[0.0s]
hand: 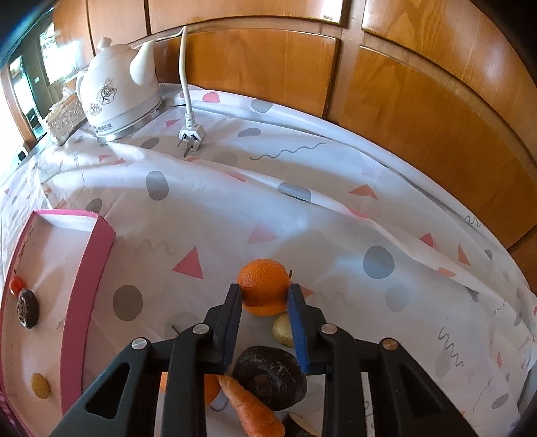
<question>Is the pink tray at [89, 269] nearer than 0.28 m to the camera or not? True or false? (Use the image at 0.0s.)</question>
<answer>True.</answer>
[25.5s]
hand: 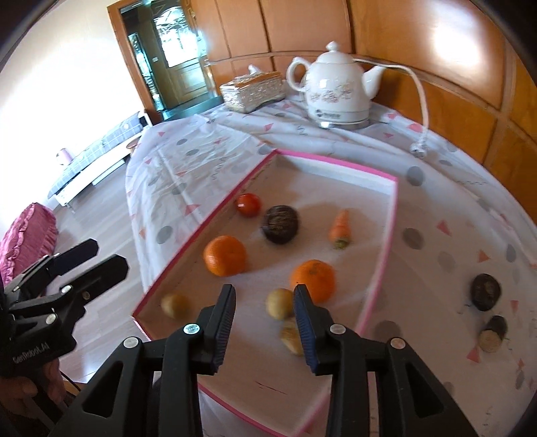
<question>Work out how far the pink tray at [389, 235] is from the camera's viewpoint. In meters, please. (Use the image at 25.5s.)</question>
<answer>Around 0.175 m.</answer>
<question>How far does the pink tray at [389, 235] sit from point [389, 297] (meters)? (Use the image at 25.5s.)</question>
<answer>Around 0.060 m.</answer>
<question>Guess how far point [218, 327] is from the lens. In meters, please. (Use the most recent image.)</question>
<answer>Around 0.079 m.</answer>
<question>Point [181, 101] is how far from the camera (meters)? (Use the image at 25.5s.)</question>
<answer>Around 3.406 m.</answer>
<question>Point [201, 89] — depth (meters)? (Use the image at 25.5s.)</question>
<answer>Around 3.401 m.</answer>
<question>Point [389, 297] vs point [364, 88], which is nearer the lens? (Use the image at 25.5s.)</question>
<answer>Point [389, 297].</answer>
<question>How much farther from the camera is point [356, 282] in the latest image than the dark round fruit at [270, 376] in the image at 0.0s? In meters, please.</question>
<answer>0.082 m.</answer>
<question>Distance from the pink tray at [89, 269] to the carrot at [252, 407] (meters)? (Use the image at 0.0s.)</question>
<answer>Around 0.162 m.</answer>
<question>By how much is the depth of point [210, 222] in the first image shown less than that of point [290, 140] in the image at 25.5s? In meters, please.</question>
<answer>0.185 m.</answer>
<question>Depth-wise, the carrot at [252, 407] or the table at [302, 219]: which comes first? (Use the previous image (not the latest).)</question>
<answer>The carrot.</answer>
